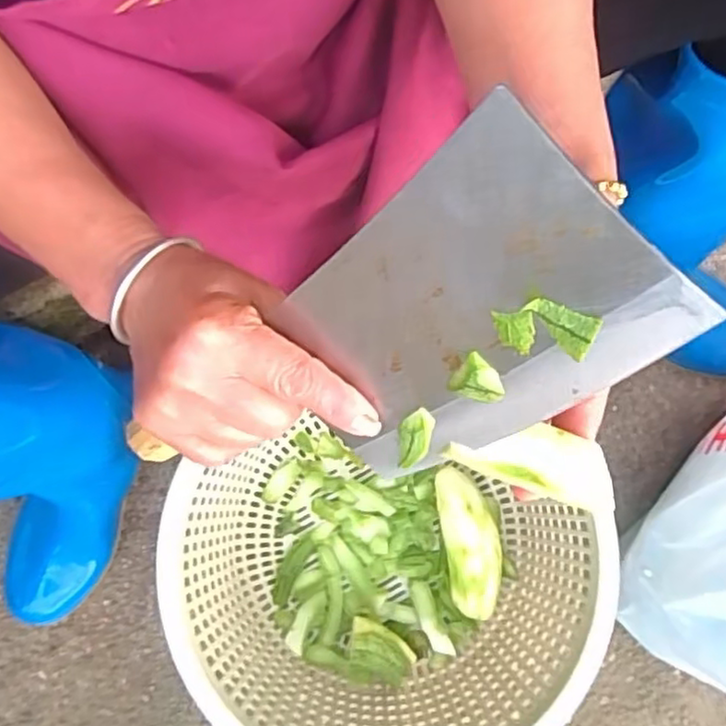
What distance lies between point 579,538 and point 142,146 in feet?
1.330

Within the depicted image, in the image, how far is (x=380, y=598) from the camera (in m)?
0.583

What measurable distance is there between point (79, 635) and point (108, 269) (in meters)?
0.431

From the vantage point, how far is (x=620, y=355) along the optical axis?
0.760ft

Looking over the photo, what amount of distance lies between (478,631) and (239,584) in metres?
0.210

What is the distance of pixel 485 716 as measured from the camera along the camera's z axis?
1.643ft

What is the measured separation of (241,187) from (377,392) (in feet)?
0.558

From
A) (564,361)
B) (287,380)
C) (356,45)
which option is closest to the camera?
(564,361)

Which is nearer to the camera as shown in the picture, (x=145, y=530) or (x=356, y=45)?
(x=356, y=45)

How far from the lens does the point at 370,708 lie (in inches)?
21.40

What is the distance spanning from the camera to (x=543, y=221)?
211 mm

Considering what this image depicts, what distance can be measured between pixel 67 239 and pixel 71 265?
1.2 centimetres

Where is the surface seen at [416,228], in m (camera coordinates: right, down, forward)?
(0.018, -0.045, 0.226)

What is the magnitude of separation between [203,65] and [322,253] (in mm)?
160

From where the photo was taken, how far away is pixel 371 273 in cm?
24.5

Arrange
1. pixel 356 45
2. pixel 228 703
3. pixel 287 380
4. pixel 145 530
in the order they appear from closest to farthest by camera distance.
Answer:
1. pixel 287 380
2. pixel 356 45
3. pixel 228 703
4. pixel 145 530

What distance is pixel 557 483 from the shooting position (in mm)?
282

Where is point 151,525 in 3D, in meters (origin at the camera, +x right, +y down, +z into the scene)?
(-0.193, 0.149, 0.615)

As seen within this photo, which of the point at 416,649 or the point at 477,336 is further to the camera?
the point at 416,649

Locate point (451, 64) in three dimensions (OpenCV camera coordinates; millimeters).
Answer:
(49, -164, 369)

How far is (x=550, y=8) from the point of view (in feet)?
0.956

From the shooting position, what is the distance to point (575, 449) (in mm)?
289
